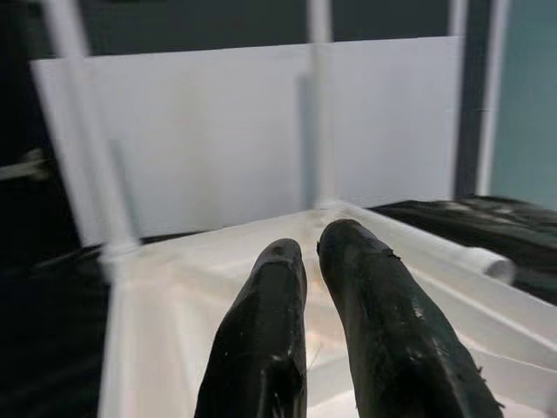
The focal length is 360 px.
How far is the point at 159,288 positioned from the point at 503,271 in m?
0.380

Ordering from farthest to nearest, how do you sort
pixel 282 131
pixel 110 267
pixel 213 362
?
pixel 282 131
pixel 110 267
pixel 213 362

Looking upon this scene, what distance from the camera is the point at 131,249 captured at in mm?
490

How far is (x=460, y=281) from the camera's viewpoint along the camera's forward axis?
34.8cm

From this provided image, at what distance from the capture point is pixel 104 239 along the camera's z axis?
0.468m

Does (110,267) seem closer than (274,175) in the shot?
Yes

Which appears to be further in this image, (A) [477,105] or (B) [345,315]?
(A) [477,105]

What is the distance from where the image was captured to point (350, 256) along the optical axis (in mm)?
80

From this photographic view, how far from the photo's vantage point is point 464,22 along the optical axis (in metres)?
0.753

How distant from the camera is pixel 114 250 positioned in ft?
1.538

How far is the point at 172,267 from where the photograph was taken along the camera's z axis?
1.544 ft

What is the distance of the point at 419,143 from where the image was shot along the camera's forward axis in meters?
0.813

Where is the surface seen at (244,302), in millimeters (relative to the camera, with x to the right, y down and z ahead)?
(-8, 18, 69)

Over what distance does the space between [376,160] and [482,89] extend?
0.982 feet

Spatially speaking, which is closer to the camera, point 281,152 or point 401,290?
point 401,290

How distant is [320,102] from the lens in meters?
0.511

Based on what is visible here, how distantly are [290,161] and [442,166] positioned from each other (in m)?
0.382

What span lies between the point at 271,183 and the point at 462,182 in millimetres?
476

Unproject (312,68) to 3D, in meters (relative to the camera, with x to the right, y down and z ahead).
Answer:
(0.041, -0.205, 0.504)

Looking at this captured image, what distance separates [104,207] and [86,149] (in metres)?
0.077

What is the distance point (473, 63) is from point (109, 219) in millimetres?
802

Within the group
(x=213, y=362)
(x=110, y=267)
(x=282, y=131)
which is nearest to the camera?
(x=213, y=362)

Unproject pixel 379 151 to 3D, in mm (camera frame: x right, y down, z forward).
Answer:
(213, -133, 788)
